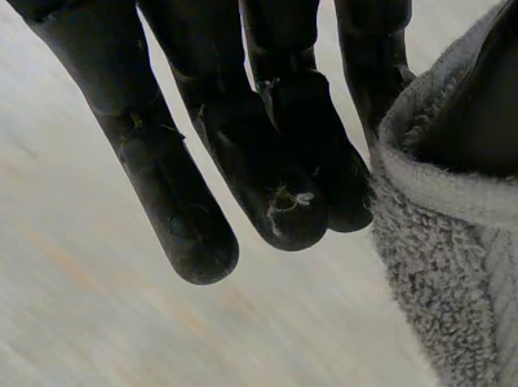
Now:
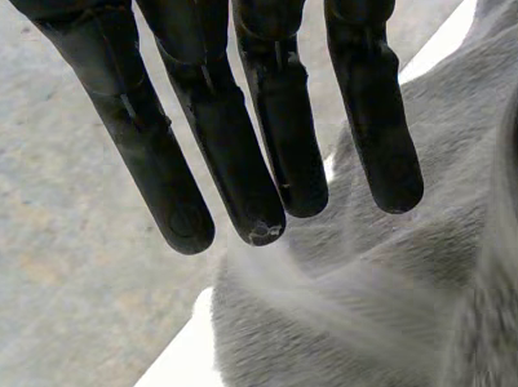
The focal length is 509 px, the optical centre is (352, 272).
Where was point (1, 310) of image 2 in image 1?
out of view
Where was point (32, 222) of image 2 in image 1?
out of view
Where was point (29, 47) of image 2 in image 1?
[354, 293]
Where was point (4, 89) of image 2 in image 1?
[339, 330]
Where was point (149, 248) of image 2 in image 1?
out of view
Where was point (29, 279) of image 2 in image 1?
out of view
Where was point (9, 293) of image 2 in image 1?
out of view
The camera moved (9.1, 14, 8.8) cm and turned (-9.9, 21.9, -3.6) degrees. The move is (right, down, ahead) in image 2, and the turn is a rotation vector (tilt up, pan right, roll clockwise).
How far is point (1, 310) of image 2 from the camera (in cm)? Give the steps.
In image 1: out of view, so can't triangulate
Estimated depth ≈ 50.0 cm
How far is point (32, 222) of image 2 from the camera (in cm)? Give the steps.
In image 1: out of view, so can't triangulate
Estimated depth ≈ 51.2 cm
